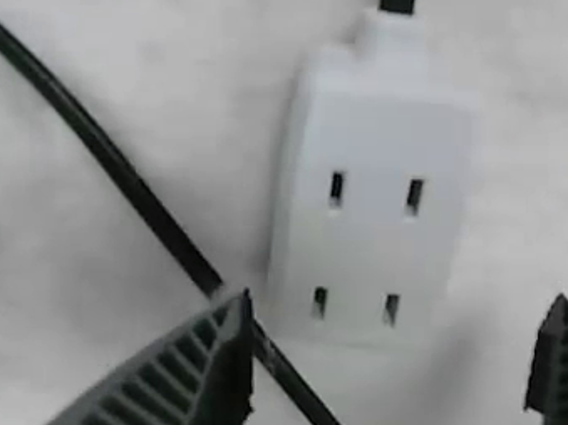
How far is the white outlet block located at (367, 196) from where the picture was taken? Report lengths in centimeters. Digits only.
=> 13.2
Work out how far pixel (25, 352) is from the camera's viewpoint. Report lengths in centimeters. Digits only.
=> 16.3
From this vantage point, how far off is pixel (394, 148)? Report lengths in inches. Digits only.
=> 5.0
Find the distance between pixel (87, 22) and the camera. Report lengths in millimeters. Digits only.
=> 127
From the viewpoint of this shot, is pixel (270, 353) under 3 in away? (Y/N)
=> N
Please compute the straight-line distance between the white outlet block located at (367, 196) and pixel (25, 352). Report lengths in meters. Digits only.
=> 0.082
